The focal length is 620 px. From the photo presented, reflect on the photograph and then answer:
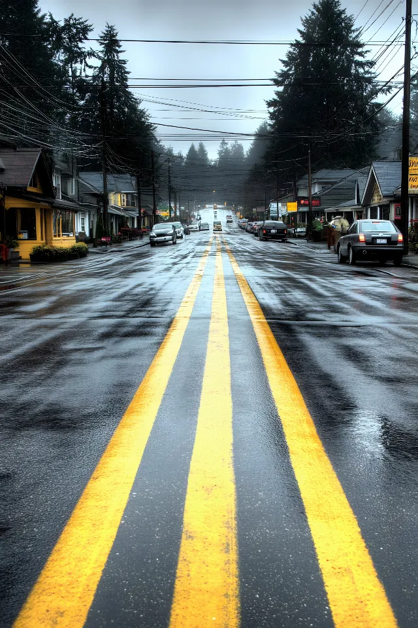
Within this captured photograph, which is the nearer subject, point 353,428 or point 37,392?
point 353,428

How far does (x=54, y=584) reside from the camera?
2.38 meters

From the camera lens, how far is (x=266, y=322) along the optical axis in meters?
9.18

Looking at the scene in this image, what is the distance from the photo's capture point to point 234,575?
2398mm

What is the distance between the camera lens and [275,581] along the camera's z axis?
2338 mm

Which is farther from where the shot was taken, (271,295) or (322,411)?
(271,295)

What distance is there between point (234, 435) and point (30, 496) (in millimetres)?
1398

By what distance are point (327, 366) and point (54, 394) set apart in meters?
2.68

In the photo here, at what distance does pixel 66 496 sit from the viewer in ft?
10.4

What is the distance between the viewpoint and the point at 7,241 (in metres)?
30.4

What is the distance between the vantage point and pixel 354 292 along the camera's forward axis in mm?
13711

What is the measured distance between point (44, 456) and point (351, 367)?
3385mm

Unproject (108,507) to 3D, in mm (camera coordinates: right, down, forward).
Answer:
(-491, 938, 3018)

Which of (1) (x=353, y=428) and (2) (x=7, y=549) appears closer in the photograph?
(2) (x=7, y=549)

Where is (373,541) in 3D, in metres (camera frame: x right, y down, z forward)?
(0.71, 0.98, 2.67)

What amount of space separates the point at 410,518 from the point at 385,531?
20 cm

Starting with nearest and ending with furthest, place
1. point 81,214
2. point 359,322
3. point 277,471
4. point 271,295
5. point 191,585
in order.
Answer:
point 191,585, point 277,471, point 359,322, point 271,295, point 81,214

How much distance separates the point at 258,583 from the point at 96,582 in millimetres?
621

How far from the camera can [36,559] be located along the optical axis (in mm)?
2553

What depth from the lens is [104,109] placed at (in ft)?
148

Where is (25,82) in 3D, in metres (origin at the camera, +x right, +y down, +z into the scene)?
(-19.88, -25.04, 67.12)

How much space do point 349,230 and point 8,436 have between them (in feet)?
68.1

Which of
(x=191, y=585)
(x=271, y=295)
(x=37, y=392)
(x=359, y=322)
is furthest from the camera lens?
(x=271, y=295)
